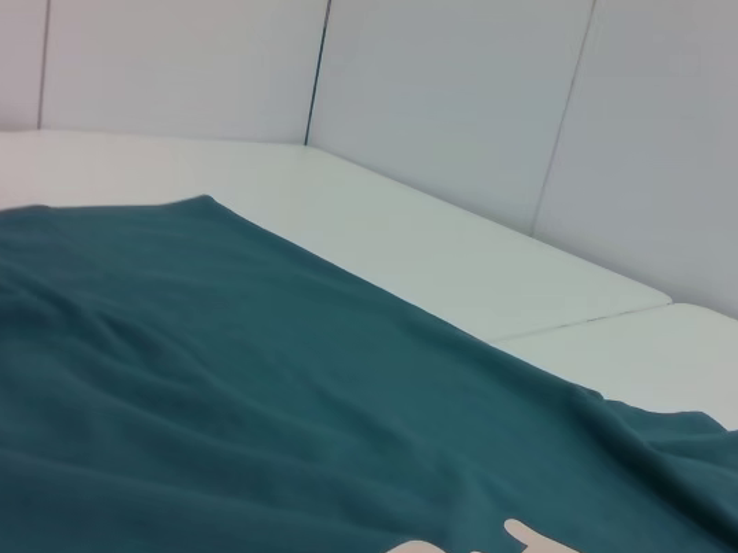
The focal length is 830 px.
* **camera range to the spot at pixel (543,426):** 18.8 in
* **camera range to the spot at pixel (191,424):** 15.5 in
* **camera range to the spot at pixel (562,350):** 24.3 in
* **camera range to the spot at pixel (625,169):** 34.5 in
